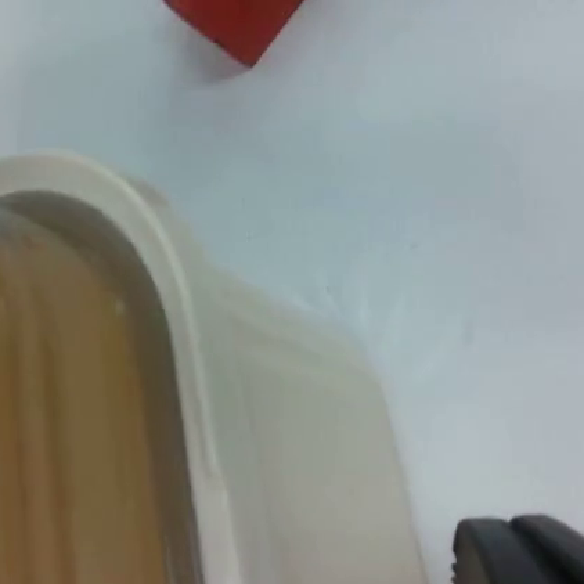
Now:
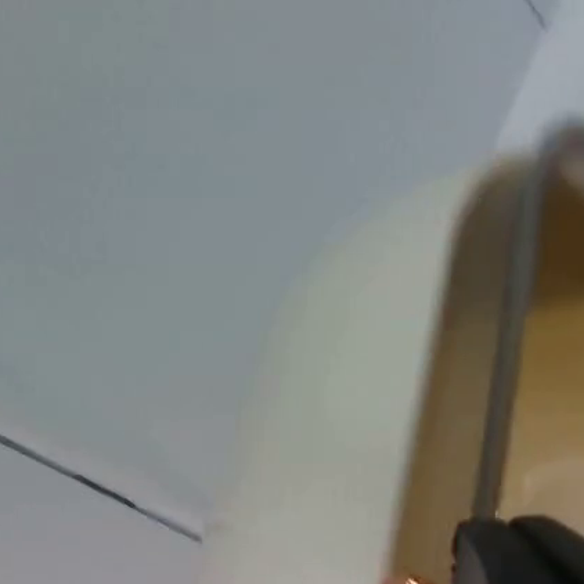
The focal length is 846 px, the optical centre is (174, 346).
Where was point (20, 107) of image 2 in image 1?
out of view
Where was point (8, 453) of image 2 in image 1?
out of view
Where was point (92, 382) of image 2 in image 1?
out of view
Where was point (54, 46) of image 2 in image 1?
out of view
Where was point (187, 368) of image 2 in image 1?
out of view
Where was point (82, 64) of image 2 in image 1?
out of view
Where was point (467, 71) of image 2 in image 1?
out of view
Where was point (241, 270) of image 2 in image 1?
out of view
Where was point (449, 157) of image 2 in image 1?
out of view
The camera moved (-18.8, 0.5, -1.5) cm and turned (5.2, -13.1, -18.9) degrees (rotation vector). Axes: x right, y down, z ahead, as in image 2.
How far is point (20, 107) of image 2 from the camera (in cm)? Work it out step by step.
Same point in image 1: out of view, so can't triangulate
Depth ≈ 37.0 cm
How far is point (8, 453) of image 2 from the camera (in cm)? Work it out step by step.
Same point in image 1: out of view, so can't triangulate
Depth ≈ 40.4 cm
